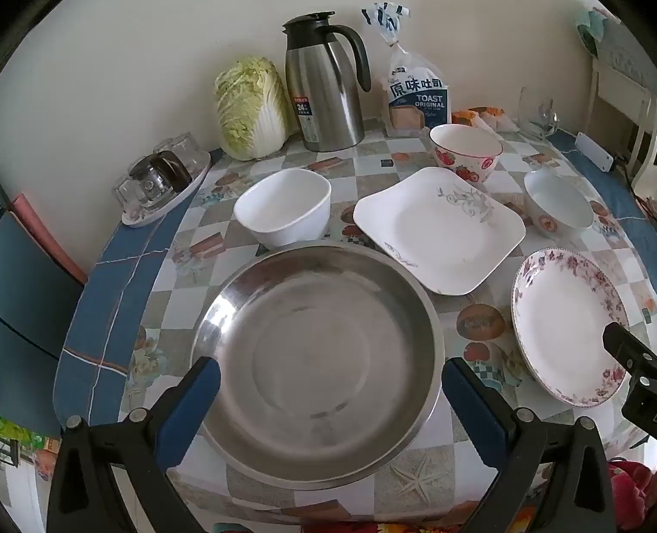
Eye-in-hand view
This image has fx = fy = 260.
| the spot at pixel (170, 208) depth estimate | 0.47m |
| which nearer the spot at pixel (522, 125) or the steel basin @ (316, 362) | the steel basin @ (316, 362) |
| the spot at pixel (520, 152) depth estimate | 0.39m |
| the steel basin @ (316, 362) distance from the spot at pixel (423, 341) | 0.10m |
